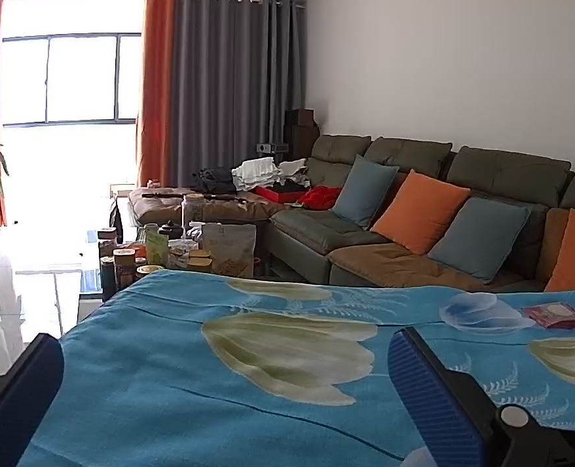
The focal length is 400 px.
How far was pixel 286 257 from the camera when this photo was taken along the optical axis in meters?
2.328

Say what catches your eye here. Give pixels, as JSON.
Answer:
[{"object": "cluttered coffee table", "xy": [183, 248]}]

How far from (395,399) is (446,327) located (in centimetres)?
14.7

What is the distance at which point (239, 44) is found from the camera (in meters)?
3.610

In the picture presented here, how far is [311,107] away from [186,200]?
2.370 meters

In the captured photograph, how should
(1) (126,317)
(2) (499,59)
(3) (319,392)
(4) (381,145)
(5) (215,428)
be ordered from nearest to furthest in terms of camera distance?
(5) (215,428), (3) (319,392), (1) (126,317), (2) (499,59), (4) (381,145)

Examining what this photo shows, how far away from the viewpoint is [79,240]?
120.54 inches

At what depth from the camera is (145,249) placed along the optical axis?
53.40 inches

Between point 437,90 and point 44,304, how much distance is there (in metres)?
2.660

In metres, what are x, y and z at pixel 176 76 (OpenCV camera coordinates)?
(-0.999, -1.456, 3.442)

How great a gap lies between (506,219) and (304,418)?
61.71 inches

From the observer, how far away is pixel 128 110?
11.776 feet

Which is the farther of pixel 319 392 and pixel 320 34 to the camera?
pixel 320 34

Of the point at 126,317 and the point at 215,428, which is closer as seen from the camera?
the point at 215,428

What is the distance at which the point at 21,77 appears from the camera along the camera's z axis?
119.97 inches

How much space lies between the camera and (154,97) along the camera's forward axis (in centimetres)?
339.9

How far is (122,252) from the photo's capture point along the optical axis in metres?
1.113

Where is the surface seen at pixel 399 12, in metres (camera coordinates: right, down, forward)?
(0.870, -1.575, 2.539)
